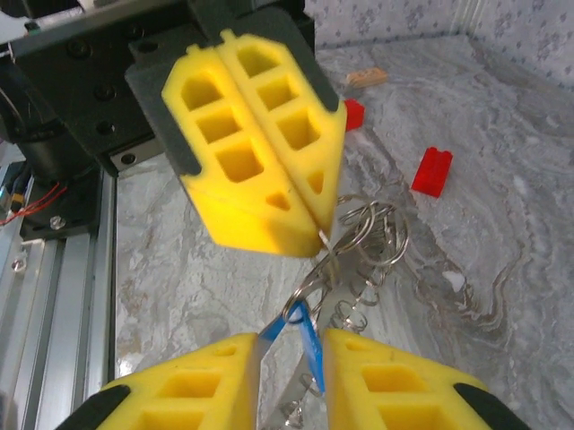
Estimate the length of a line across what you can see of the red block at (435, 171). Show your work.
Actual span ≈ 3.2 cm
Opposite edges: (419, 166), (447, 176)
Span in pixels = √((447 − 419)² + (176 − 166)²) = 30 px
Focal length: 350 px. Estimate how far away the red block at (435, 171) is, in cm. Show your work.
Distance = focal length × actual span ÷ span in pixels = 350 × 3.2 ÷ 30 = 37.3 cm
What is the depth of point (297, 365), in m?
0.259
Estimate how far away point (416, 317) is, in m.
0.290
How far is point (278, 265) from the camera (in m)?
0.324
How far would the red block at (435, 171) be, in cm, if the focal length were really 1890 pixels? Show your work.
Distance = focal length × actual span ÷ span in pixels = 1890 × 3.2 ÷ 30 = 201.6 cm
